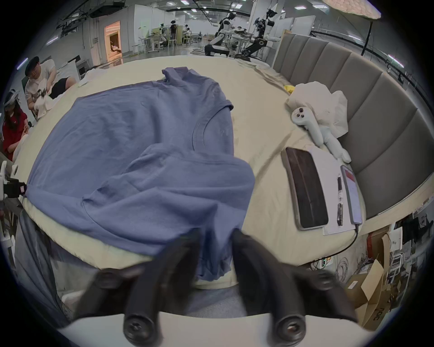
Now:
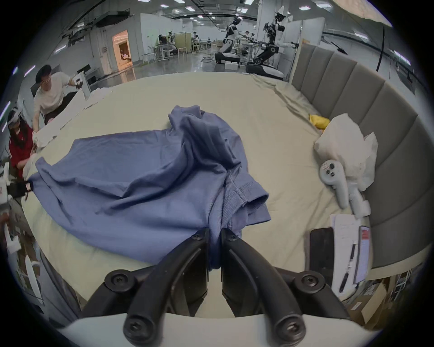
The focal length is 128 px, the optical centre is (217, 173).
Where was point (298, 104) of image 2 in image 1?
[275, 79]
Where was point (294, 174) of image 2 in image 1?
[266, 113]
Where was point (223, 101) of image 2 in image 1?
[207, 71]
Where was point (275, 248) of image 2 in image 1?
[251, 153]
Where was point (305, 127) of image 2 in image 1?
[279, 92]
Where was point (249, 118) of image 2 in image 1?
[228, 81]
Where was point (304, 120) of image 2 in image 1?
[279, 87]
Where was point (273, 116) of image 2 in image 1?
[250, 82]
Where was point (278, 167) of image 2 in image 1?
[251, 107]
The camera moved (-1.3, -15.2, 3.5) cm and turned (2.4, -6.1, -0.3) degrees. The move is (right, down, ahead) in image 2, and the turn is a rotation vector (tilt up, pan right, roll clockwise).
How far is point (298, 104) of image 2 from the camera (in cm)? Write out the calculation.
In image 1: (275, 79)
Lens distortion: too large to triangulate
Estimated depth ≈ 45.5 cm
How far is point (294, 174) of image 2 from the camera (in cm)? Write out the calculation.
In image 1: (266, 113)
Lens distortion: too large to triangulate
Estimated depth ≈ 26.2 cm
